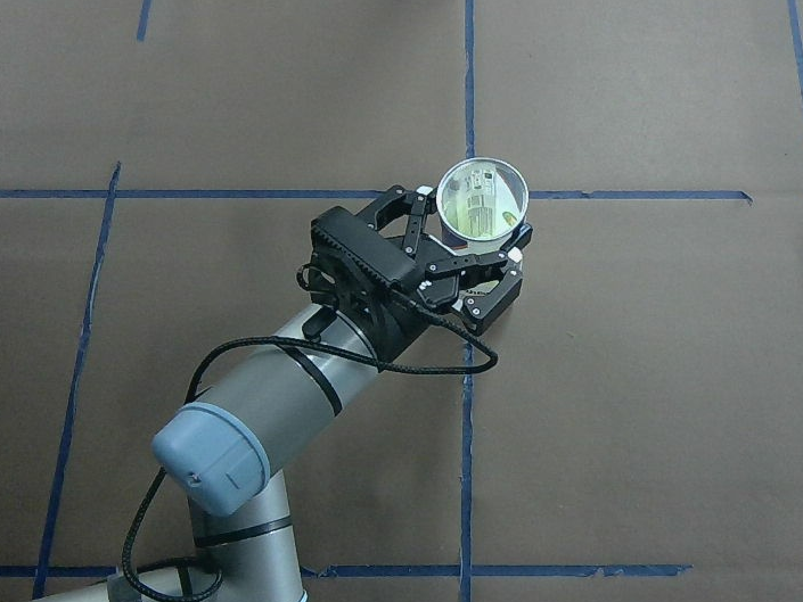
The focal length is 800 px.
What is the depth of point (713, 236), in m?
0.885
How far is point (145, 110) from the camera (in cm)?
93.1
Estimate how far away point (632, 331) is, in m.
0.840
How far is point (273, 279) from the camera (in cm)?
85.9
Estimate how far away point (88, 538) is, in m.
0.763
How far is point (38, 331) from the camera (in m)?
0.831
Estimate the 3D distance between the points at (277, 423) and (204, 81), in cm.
56.4
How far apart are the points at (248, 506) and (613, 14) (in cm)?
71.8
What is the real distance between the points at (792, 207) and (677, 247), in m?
0.142
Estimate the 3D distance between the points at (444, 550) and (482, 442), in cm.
10.9
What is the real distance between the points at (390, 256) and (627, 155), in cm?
46.3
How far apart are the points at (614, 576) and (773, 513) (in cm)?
16.9
